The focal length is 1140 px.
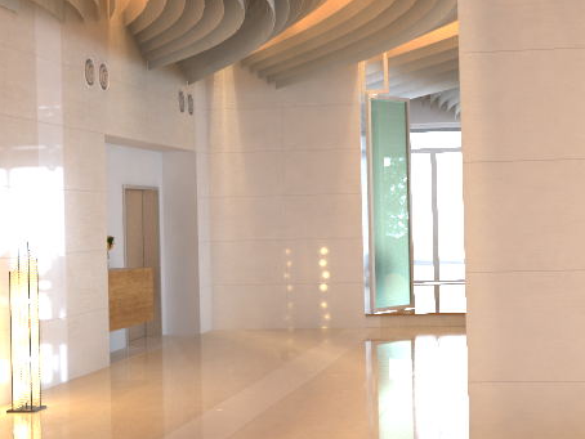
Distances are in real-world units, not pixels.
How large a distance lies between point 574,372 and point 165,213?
35.4 feet

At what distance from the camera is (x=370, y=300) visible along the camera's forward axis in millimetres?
16560

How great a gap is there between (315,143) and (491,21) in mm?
10307

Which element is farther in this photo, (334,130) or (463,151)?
(334,130)

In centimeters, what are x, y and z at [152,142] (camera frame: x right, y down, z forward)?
(-175, -98, 1461)

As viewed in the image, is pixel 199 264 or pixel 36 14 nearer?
pixel 36 14

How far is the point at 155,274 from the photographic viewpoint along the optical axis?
16.3 m

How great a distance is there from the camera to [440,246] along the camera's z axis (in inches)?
931

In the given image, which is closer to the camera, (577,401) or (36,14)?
(577,401)

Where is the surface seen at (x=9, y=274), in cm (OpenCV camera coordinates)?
(-240, 47, 999)

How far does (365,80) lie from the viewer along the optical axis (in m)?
16.7

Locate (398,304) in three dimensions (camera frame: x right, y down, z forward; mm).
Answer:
(1591, 1271, 17020)

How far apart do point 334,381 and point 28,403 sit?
2827 mm

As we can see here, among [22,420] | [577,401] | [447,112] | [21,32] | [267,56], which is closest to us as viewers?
[577,401]

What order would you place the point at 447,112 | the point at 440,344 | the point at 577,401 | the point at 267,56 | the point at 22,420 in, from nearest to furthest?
the point at 577,401
the point at 22,420
the point at 440,344
the point at 267,56
the point at 447,112

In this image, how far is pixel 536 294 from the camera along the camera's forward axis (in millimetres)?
6355

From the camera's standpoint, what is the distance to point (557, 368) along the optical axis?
6333mm

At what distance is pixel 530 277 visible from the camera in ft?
20.9

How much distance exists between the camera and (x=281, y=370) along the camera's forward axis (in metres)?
12.1

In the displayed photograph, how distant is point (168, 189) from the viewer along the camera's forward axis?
16526 millimetres

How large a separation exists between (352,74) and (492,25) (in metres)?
10.2

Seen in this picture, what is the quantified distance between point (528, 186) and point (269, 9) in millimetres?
5564

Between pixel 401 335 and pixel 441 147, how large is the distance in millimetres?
9073
